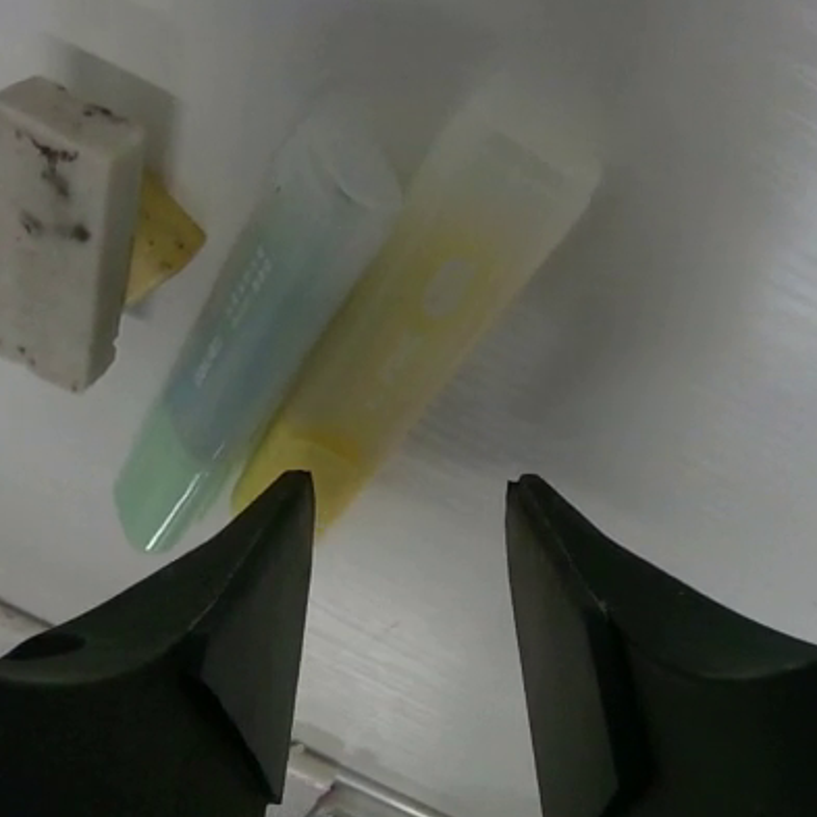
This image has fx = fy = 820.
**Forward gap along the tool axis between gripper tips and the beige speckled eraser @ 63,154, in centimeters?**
2.2 cm

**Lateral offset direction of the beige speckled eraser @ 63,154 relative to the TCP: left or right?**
left

